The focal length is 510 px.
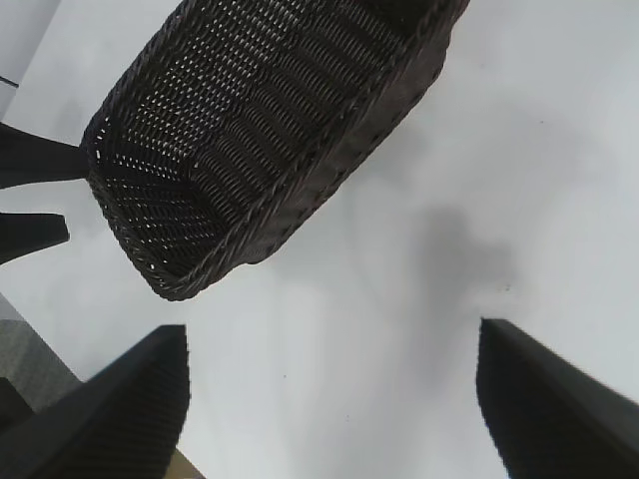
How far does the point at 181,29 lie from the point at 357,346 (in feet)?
0.880

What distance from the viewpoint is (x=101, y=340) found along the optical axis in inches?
19.21

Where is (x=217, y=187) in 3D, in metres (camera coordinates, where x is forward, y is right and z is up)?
(0.443, -0.092, 0.036)

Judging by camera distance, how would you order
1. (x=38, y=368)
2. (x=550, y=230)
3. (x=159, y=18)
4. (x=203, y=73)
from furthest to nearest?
(x=38, y=368) > (x=159, y=18) > (x=203, y=73) > (x=550, y=230)

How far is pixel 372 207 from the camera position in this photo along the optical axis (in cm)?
38.8

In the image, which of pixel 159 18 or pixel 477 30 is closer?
pixel 477 30

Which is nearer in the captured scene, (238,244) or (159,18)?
(238,244)

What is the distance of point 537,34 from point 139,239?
31.8cm

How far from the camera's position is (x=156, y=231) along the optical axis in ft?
1.253

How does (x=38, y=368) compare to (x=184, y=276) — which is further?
(x=38, y=368)

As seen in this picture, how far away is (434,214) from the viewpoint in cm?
36.4

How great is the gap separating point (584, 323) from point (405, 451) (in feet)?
0.445

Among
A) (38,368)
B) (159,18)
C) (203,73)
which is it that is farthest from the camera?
(38,368)

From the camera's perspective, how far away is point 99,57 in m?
0.608

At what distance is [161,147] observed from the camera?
0.440 metres

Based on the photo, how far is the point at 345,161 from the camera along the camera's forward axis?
371mm

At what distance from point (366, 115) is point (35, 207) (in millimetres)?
456

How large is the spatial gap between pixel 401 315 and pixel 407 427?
0.236ft

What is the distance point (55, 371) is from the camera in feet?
5.181

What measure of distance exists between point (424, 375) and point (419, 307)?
0.045m

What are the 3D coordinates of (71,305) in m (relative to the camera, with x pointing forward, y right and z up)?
(0.519, -0.253, -0.078)

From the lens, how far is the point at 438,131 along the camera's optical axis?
14.97 inches

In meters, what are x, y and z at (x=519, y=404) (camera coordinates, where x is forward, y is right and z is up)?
(0.101, 0.039, -0.035)
